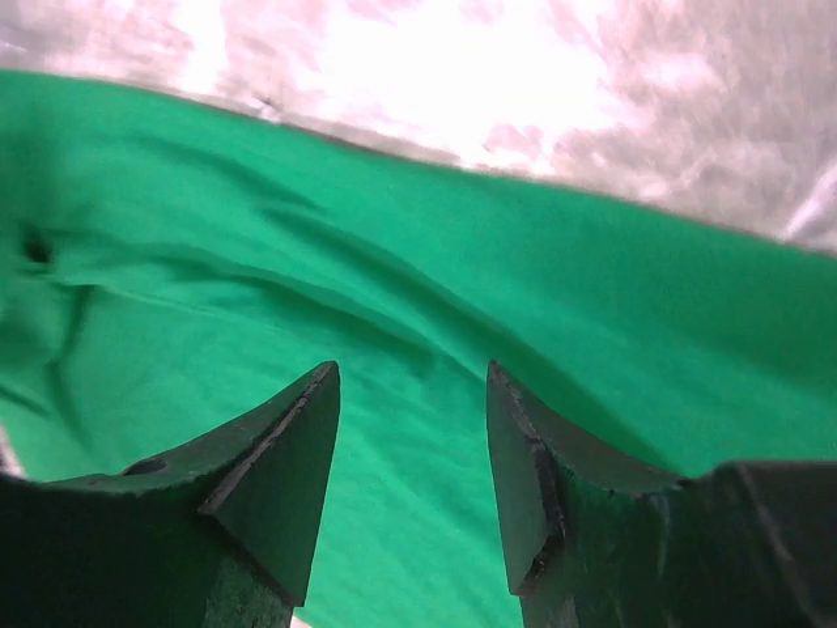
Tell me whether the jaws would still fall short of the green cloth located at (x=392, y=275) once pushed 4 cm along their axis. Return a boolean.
True

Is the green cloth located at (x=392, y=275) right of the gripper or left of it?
left

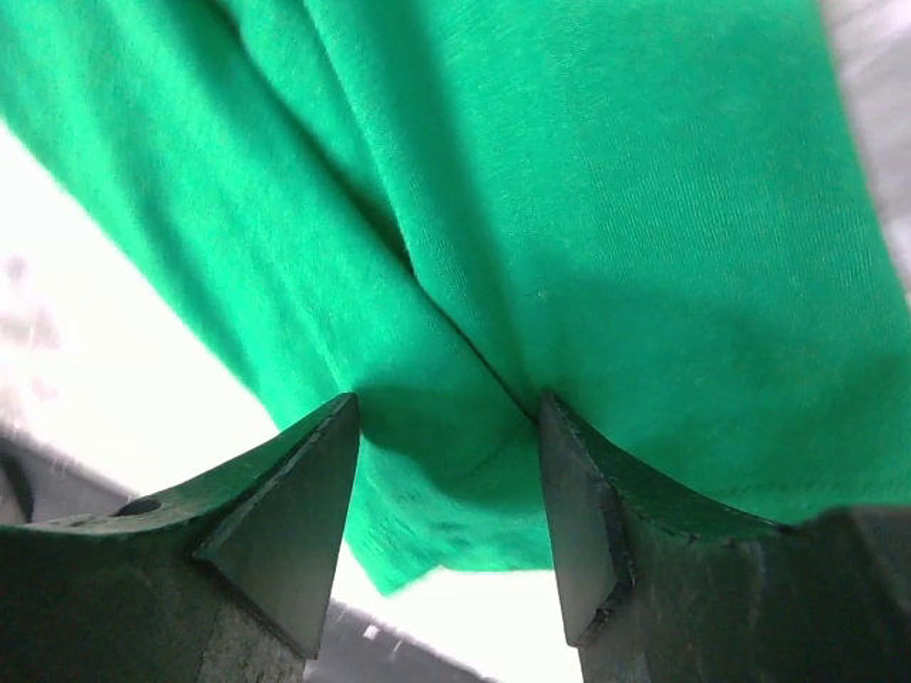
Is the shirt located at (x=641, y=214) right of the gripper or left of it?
right

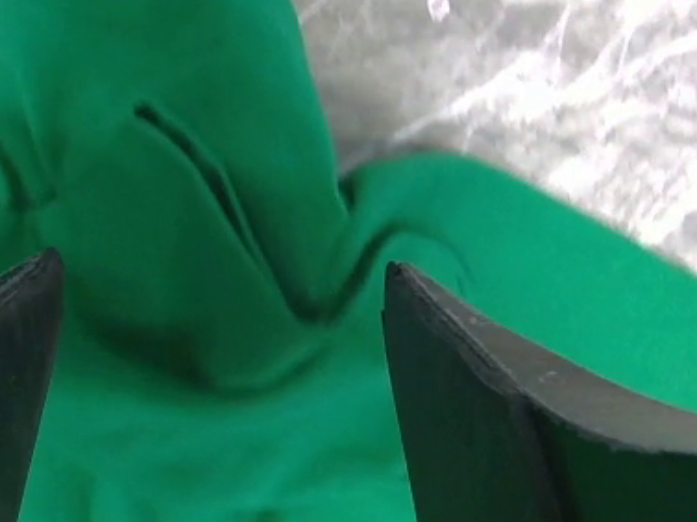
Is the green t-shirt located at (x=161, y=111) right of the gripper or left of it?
left

